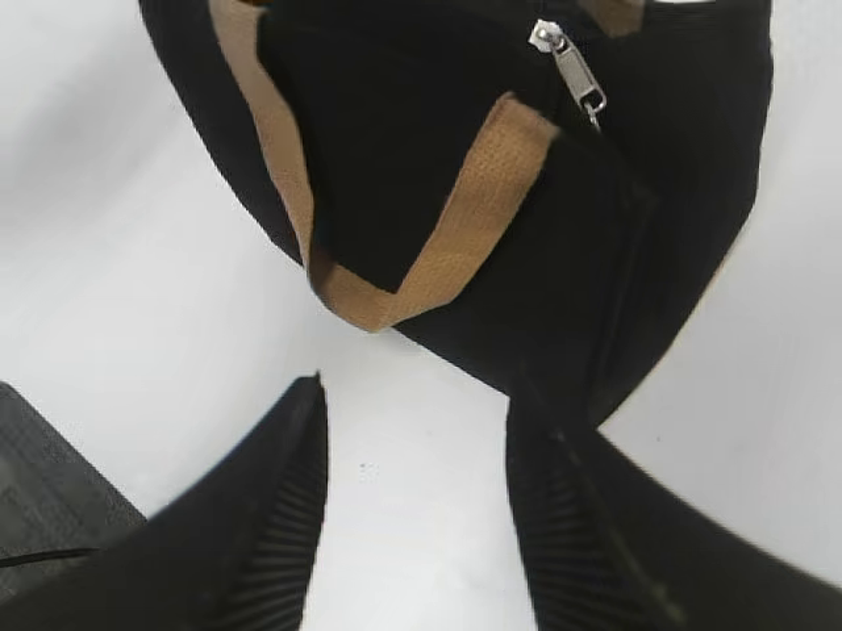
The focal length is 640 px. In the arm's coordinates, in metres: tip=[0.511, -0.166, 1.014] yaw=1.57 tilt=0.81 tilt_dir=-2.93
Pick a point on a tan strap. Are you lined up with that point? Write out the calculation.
Tan strap: pixel (430, 281)
Spot straight below the gripper: (515, 497)
Gap right in the image ~ -0.027 m
Gap up in the image ~ 0.093 m
Image right, in the arm's axes = (cos(yaw), sin(yaw)) = (cos(1.57), sin(1.57)) = (0.001, 1.000)
Image up, in the arm's axes = (-sin(yaw), cos(yaw)) = (-1.000, 0.001)
Move = gap right * image right + gap up * image up = -0.027 * (0.001, 1.000) + 0.093 * (-1.000, 0.001) = (-0.093, -0.027) m
New position = tip + move = (0.511, -0.166) + (-0.093, -0.027) = (0.418, -0.193) m
Length of the move = sqrt((-0.093)**2 + (-0.027)**2) = 0.097 m
Lined up (within 0.02 m)? 0.097 >= 0.02, so no
